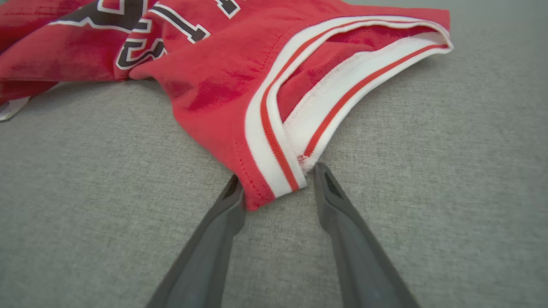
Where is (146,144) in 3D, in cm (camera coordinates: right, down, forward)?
(-7.9, -0.5, 13.1)

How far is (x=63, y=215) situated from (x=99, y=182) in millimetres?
24

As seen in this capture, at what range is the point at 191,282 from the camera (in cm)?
5.9

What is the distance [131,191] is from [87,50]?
5.08 inches

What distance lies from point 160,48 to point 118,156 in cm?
8.8

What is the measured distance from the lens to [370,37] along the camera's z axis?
0.442 ft

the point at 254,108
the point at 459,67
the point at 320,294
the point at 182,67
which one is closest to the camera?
the point at 320,294

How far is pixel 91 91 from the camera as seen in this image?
7.09 inches

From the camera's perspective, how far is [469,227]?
82 millimetres

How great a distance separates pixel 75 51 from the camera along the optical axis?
0.15m

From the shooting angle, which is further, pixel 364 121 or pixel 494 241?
pixel 364 121

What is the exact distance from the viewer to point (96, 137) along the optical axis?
14.2 centimetres

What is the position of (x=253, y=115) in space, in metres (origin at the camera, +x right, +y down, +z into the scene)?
(-0.009, -0.018, 0.100)

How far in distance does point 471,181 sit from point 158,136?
17.1 centimetres

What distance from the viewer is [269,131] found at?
3.74 inches

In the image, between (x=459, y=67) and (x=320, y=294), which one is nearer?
(x=320, y=294)

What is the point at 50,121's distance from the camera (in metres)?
0.16

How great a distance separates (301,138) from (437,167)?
0.07 metres

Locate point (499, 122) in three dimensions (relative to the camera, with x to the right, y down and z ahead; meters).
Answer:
(0.125, -0.017, 0.111)

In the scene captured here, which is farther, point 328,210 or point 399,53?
point 399,53

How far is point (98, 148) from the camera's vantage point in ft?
0.44

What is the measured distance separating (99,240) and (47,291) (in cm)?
3.0

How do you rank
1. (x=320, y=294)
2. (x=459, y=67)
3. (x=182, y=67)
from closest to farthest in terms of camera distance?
(x=320, y=294) < (x=182, y=67) < (x=459, y=67)
